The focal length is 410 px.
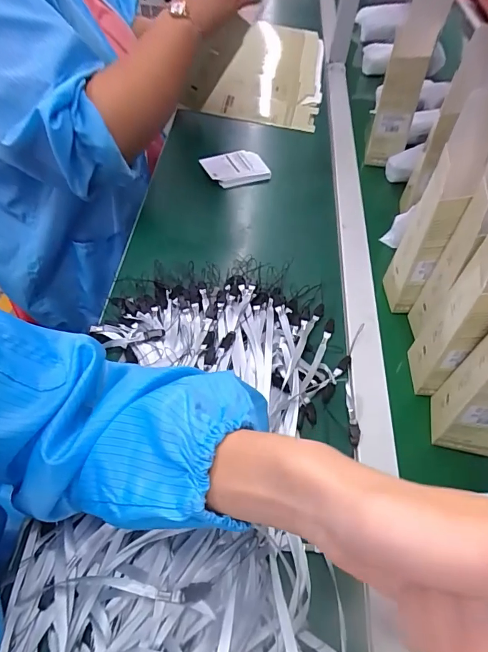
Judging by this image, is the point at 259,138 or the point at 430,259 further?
the point at 259,138

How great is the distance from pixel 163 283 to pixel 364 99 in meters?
0.853

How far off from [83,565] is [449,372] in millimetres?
392

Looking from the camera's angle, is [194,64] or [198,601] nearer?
[198,601]

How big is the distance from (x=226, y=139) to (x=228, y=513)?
0.856 m

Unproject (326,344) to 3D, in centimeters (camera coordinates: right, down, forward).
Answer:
(10.0, 2.4, 49.4)

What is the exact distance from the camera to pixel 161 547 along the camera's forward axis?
12.77 inches

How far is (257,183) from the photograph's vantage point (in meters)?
0.725

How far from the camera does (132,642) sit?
0.274 meters

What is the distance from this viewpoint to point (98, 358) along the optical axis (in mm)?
400

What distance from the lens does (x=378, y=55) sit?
1.102 m

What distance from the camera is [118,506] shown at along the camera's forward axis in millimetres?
265

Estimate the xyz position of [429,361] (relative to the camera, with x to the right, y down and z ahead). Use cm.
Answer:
(19.7, 3.8, 43.0)

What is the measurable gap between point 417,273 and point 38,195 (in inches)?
23.12

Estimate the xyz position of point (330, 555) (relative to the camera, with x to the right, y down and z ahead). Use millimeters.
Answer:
(40, 105, 179)

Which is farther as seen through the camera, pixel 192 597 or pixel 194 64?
pixel 194 64

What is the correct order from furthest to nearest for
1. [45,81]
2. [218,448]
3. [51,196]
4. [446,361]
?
[51,196] > [45,81] > [446,361] > [218,448]

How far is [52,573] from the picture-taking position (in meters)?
0.314

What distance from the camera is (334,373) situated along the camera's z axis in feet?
1.528

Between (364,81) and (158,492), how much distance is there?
1.234 meters

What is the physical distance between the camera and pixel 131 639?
0.275m

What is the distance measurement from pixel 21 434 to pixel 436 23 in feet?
2.551

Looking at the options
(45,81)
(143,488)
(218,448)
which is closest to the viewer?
(218,448)
